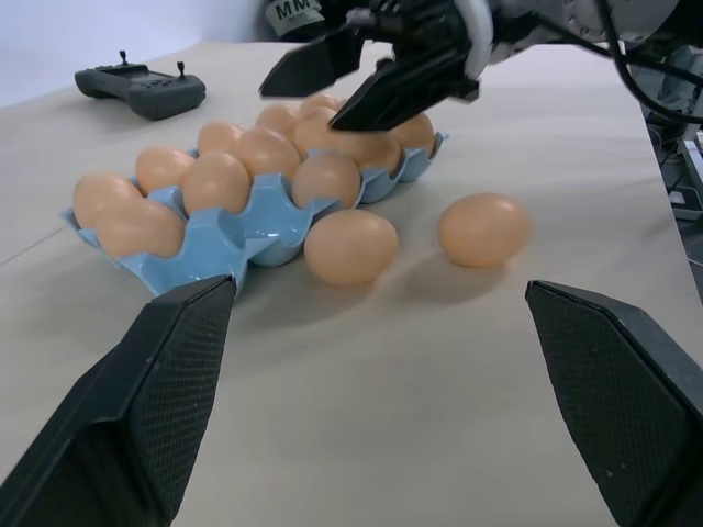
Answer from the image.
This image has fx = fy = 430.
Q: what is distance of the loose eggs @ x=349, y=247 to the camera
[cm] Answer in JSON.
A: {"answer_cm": 21.1}
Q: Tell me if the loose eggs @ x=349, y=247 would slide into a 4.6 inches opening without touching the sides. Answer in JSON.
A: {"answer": true}
